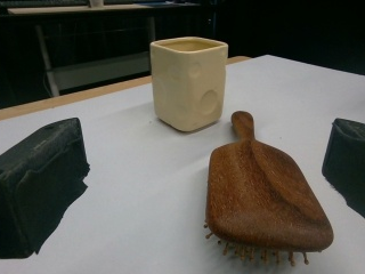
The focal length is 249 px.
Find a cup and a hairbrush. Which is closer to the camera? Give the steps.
Cup: pixel (188, 81), depth ≈ 29.6 cm
Hairbrush: pixel (262, 193), depth ≈ 17.5 cm
Compare the depths: 17.5 < 29.6
Answer: hairbrush
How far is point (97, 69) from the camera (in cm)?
174.3
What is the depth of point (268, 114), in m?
0.397
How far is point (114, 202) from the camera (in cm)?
23.1
